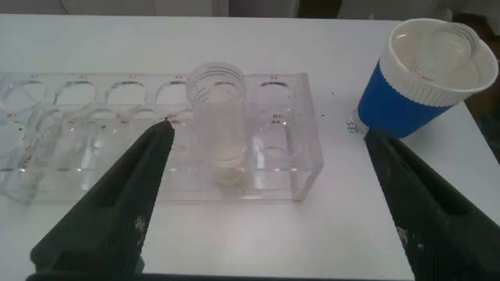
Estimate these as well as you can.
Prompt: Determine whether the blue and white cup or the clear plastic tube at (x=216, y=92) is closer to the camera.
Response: the clear plastic tube

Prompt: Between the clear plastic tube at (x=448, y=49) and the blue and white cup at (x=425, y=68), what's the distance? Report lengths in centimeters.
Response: about 3.0 centimeters

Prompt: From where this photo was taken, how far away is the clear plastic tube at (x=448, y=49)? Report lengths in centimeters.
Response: about 18.5 centimeters

